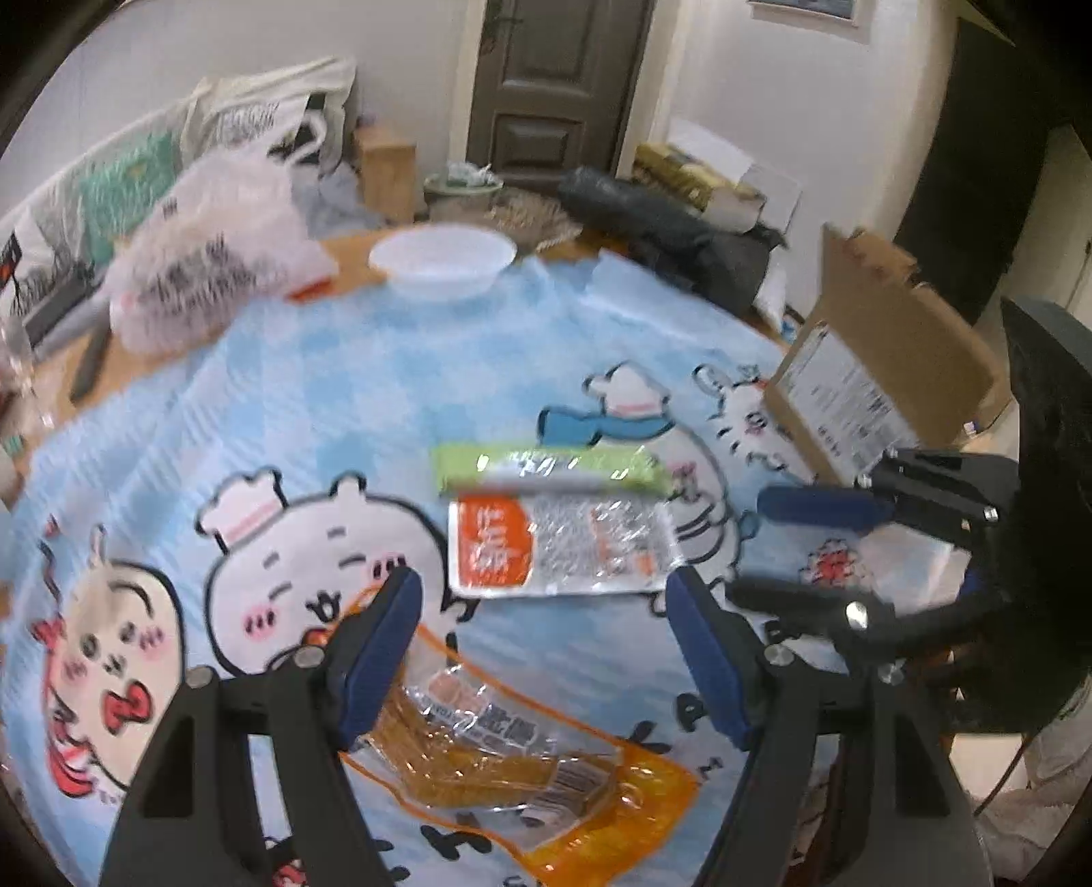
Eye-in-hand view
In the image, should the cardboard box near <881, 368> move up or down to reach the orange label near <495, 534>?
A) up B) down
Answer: B)
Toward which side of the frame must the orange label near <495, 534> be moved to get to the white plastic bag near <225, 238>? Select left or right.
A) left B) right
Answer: A)
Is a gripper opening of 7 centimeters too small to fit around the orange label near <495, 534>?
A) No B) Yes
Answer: A)
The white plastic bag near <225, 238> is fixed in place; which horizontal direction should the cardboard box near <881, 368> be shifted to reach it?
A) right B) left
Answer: B)
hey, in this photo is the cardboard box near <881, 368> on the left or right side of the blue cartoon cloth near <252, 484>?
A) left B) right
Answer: B)
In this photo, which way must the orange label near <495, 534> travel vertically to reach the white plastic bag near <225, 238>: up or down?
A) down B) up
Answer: B)
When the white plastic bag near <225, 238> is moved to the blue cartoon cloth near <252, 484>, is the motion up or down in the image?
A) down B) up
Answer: A)
